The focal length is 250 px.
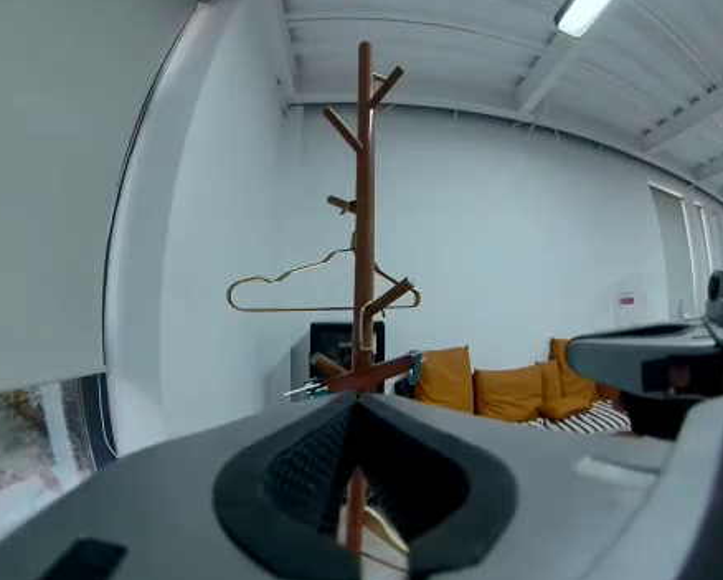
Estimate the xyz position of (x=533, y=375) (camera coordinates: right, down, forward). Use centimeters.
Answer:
(120.1, 61.1, 153.0)

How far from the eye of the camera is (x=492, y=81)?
157.6 cm

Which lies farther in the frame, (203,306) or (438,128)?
(438,128)

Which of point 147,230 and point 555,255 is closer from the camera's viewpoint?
point 147,230

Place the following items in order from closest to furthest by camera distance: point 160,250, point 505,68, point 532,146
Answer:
point 160,250 < point 505,68 < point 532,146

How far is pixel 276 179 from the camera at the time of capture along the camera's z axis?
163.0 cm

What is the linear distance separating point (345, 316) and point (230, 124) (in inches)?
50.35

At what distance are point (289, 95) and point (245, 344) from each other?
1.88m

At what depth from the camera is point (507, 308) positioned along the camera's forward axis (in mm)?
1718

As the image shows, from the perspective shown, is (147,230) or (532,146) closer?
(147,230)

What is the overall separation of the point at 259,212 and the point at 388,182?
3.188 feet

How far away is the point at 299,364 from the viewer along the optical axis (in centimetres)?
159.1

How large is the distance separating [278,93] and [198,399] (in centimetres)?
199.2

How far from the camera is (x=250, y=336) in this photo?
4.120 ft

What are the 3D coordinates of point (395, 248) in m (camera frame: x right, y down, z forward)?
(0.239, -0.289, 1.728)

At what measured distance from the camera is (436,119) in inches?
71.90

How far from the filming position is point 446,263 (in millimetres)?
1730

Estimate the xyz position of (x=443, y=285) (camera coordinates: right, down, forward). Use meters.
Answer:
(0.575, -0.031, 1.718)

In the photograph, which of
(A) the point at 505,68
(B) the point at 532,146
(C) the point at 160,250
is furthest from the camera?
(B) the point at 532,146

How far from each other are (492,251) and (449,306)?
54.0 centimetres

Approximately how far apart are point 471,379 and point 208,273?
158.4cm

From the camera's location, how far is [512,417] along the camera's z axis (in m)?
1.41

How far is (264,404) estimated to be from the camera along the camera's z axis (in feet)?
4.79
